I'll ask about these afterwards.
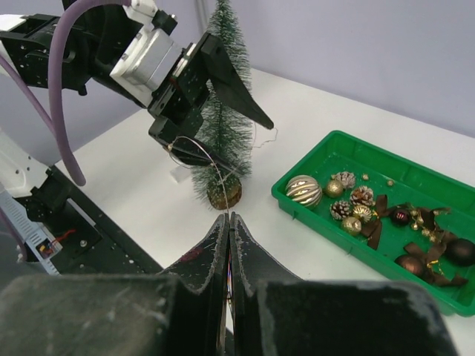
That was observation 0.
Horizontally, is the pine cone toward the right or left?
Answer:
Right
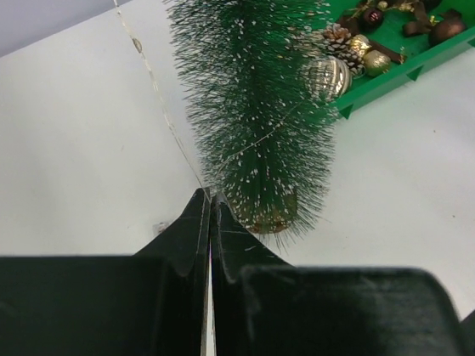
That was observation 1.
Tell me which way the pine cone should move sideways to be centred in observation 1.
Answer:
Left
